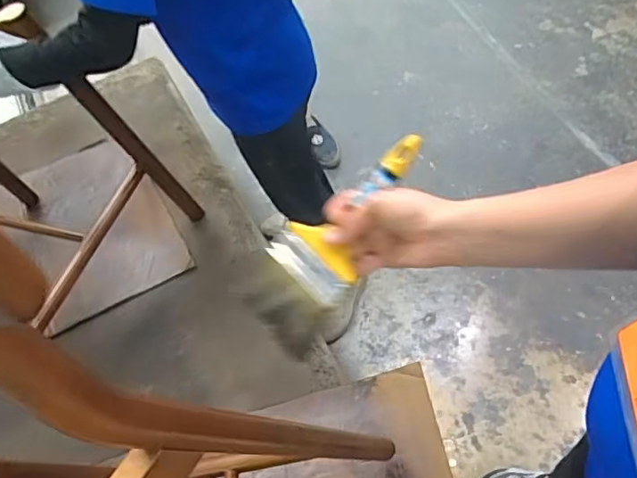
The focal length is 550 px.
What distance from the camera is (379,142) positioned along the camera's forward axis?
199.2 centimetres

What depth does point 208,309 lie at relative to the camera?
3.866 ft

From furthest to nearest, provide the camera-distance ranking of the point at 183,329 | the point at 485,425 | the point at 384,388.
the point at 485,425, the point at 183,329, the point at 384,388

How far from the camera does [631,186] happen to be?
43.8 cm

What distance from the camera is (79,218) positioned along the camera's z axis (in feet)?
5.071

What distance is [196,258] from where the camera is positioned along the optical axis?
130.0 cm

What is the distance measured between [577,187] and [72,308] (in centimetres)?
116.9

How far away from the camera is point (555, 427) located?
4.326 feet

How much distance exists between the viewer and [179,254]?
4.362 feet

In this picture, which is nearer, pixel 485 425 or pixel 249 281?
pixel 249 281

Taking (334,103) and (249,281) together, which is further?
(334,103)

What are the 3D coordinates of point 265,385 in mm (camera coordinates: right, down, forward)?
(-103, 290, 1094)

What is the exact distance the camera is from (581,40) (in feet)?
6.233

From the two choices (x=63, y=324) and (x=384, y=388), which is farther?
(x=63, y=324)

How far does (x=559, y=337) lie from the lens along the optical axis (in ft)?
4.798

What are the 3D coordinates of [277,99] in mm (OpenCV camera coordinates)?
(-77, -274, 1107)

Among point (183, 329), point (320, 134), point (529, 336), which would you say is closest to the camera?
point (183, 329)

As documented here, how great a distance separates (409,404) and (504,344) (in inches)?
21.38

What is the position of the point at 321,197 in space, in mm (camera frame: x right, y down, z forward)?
(9, -101, 1355)

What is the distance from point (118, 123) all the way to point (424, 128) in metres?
1.076

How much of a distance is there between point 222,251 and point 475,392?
29.26 inches

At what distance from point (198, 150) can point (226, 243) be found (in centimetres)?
33.9

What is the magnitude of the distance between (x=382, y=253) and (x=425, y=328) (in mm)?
1048
